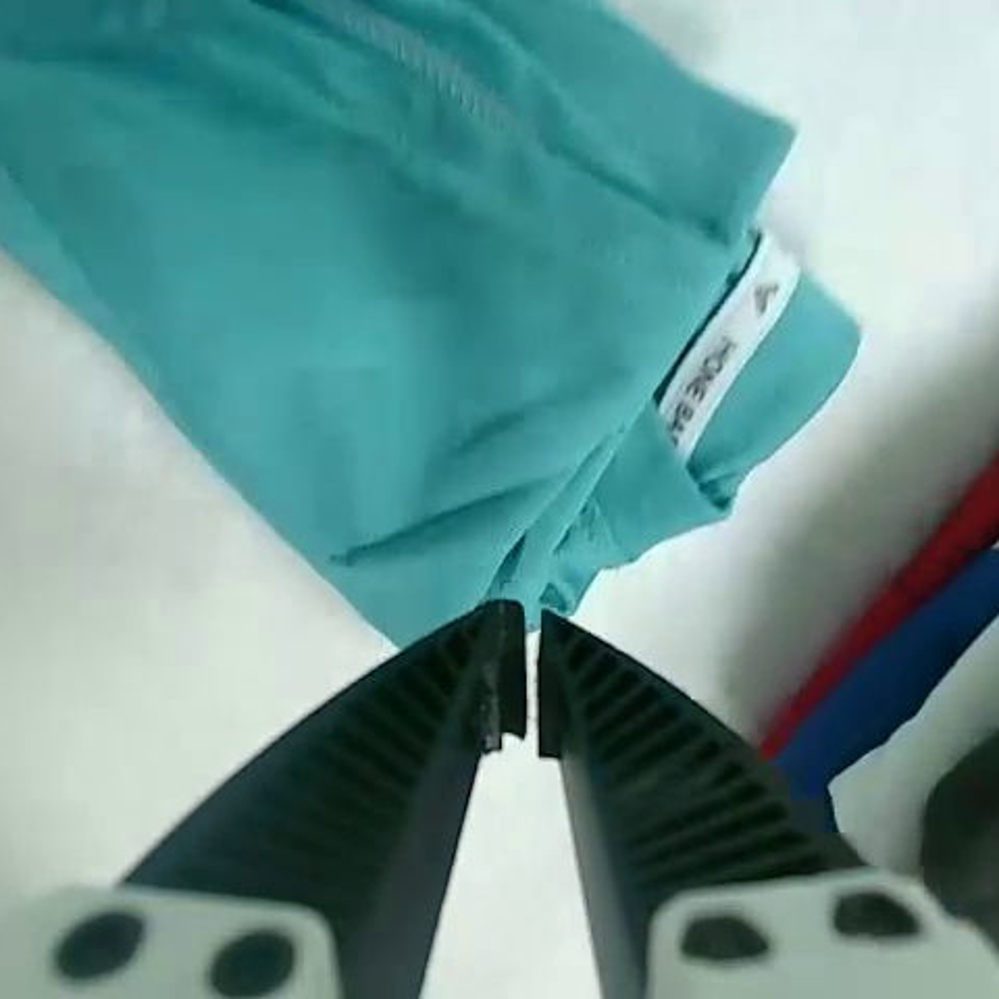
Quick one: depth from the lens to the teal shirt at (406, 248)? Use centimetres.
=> Approximately 18.5 cm.
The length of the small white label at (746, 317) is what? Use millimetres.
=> 43 mm or so.
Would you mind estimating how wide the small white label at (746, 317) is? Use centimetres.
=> That'd be about 1.1 cm.
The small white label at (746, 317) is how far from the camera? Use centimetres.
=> I'd estimate 18.8 cm.
